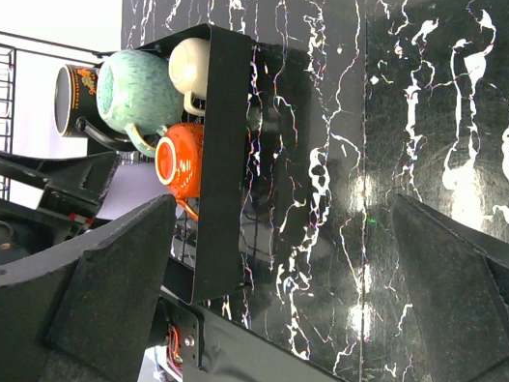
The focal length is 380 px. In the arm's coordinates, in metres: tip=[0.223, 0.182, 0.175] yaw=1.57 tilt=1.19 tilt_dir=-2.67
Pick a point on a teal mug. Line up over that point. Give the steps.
Teal mug: at (138, 98)
Spot straight below the gripper: (464, 197)
Error right in the picture ≈ -0.326 m
Error up in the picture ≈ 0.117 m
Picture right, in the arm's axes = (cos(yaw), sin(yaw)) = (cos(1.57), sin(1.57)) = (0.001, 1.000)
Picture up, in the arm's axes = (-sin(yaw), cos(yaw)) = (-1.000, 0.001)
Move = error right × picture right + error up × picture up = -0.326 × (0.001, 1.000) + 0.117 × (-1.000, 0.001) = (-0.117, -0.326) m
Target = tip + move = (0.223, 0.182) + (-0.117, -0.326) = (0.106, -0.144) m
Length of the move = √((-0.117)² + (-0.326)²) = 0.346 m
Lined up before moving (within 0.02 m)? 0.346 ≥ 0.02, so no
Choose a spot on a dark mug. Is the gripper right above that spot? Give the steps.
Dark mug: at (77, 119)
Spot straight below the gripper: (464, 197)
Error right in the picture ≈ -0.436 m
Error up in the picture ≈ 0.104 m
Picture right, in the arm's axes = (cos(yaw), sin(yaw)) = (cos(1.57), sin(1.57)) = (0.001, 1.000)
Picture up, in the arm's axes = (-sin(yaw), cos(yaw)) = (-1.000, 0.001)
Move = error right × picture right + error up × picture up = -0.436 × (0.001, 1.000) + 0.104 × (-1.000, 0.001) = (-0.104, -0.436) m
Target = tip + move = (0.223, 0.182) + (-0.104, -0.436) = (0.119, -0.254) m
Length of the move = √((-0.104)² + (-0.436)²) = 0.448 m
Lined up (within 0.02 m)? 0.448 ≥ 0.02, so no
